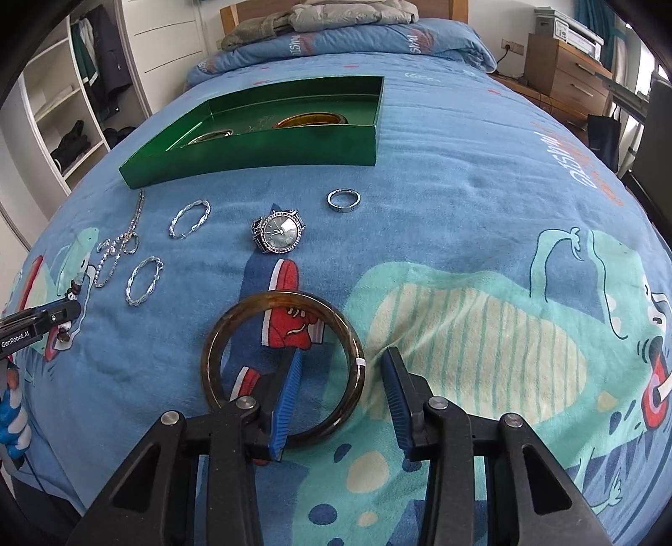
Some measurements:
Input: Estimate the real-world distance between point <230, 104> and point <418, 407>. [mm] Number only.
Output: 472
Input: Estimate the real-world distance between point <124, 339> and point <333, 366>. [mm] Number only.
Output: 141
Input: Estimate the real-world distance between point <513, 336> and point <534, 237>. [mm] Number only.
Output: 74
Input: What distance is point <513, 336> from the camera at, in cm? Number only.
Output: 10.6
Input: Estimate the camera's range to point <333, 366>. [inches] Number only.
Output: 4.4
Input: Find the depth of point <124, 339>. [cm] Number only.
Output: 12.4
